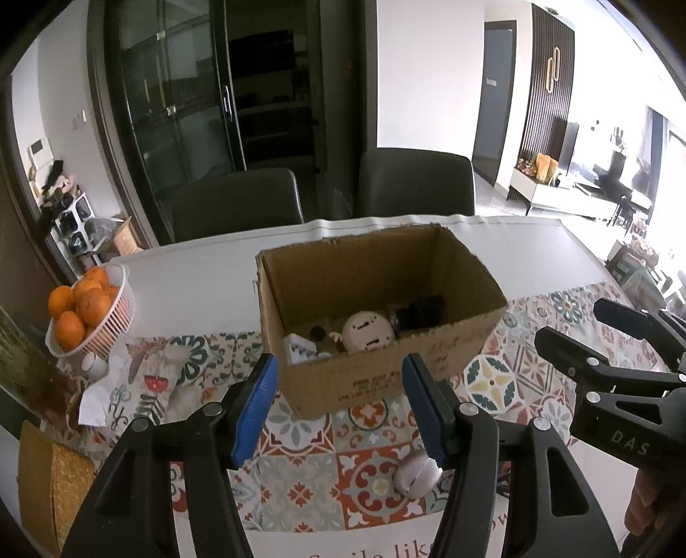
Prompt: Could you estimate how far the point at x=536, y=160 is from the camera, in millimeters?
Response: ~1807 mm

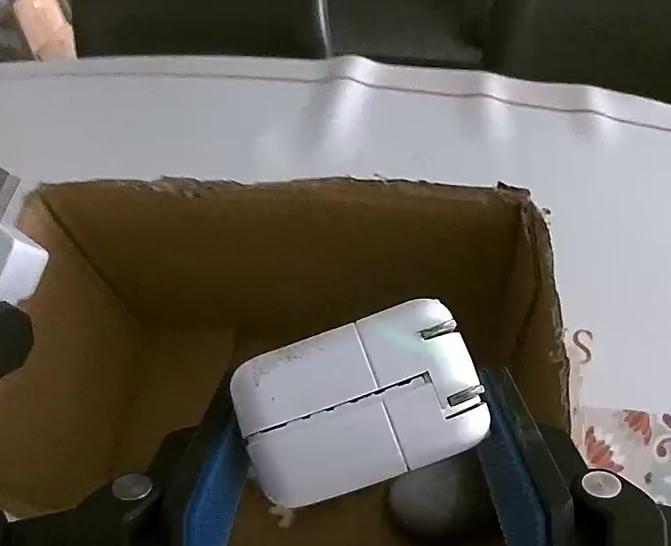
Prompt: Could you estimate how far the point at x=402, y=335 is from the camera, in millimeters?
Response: ~93 mm

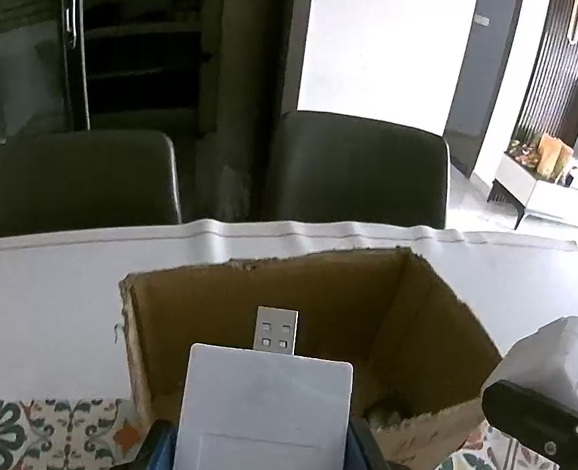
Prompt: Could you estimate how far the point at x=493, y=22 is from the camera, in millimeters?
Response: ~2909 mm

